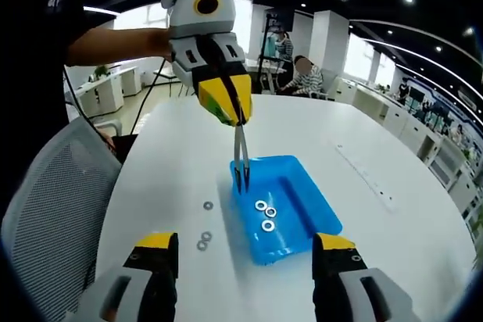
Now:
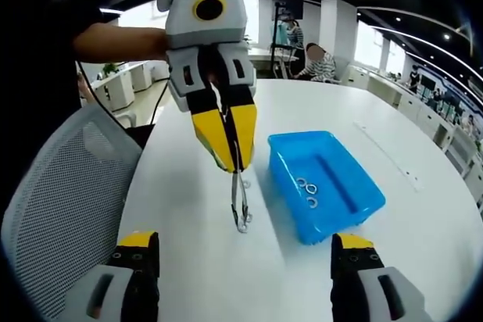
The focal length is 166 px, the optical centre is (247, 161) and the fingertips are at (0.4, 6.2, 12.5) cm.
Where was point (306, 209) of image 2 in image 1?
[261, 232]
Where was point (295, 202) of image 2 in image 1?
[248, 227]
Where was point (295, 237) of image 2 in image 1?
[249, 258]
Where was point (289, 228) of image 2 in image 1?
[245, 250]
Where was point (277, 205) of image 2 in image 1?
[235, 227]
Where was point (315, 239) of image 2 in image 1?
[267, 261]
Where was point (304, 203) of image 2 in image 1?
[260, 227]
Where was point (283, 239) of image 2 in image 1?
[238, 259]
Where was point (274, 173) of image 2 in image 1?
[236, 196]
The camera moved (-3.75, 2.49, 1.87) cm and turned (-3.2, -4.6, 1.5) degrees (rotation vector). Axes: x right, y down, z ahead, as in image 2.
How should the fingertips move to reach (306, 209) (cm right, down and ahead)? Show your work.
Match in image 1: (261, 232)
Lens distortion: too large to triangulate
Depth by eye ≈ 15.8 cm
Right of the camera ≈ 6.1 cm
Down from the camera ≈ 4.9 cm
Offset = (right, down, depth) − fingertips = (6.1, 4.9, 15.8) − (0.4, 6.2, 12.5) = (5.7, -1.3, 3.3) cm
Would the fingertips close on that exact spot? no
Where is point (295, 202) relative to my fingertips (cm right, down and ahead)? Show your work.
Match in image 1: (248, 227)
Lens distortion: too large to triangulate
Depth by eye ≈ 18.6 cm
Right of the camera ≈ 5.8 cm
Down from the camera ≈ 4.9 cm
Offset = (right, down, depth) − fingertips = (5.8, 4.9, 18.6) − (0.4, 6.2, 12.5) = (5.4, -1.3, 6.1) cm
Would the fingertips close on that exact spot? no
